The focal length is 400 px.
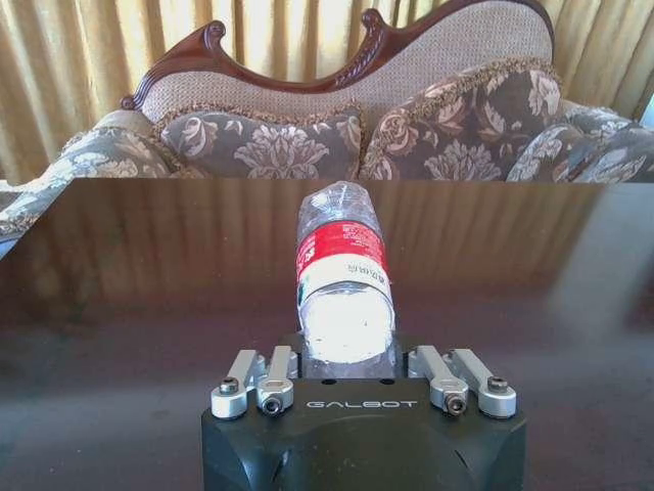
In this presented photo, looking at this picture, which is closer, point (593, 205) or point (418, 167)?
point (593, 205)

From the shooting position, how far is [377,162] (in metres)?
1.427

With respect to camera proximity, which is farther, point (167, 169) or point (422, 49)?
point (422, 49)

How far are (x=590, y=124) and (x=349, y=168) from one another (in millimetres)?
856

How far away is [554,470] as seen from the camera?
0.648ft

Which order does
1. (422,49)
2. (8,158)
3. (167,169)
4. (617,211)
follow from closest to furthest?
(617,211)
(167,169)
(422,49)
(8,158)

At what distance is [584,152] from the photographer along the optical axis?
1.186 m

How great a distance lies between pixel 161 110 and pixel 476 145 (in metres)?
1.113

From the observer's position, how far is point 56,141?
1.958 meters

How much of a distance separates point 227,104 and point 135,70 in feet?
2.911

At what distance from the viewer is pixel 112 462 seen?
0.183 meters

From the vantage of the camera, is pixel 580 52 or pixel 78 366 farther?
pixel 580 52

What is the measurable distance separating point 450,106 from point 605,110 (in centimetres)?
59.5

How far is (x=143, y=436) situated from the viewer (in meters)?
0.195

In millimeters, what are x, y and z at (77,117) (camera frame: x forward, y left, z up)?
(1941, 1226, 651)

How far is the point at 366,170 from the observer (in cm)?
144.4

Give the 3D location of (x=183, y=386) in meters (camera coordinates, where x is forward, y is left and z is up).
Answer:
(0.221, 0.080, -0.075)

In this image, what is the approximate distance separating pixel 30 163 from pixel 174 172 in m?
1.256

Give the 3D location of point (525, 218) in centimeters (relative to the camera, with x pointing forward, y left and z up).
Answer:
(43.4, -21.4, 3.5)

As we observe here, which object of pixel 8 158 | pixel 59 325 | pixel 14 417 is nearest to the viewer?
pixel 14 417

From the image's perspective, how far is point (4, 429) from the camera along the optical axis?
0.194 m

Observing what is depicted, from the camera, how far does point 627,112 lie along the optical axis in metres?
2.427

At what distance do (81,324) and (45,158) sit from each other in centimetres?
221.0
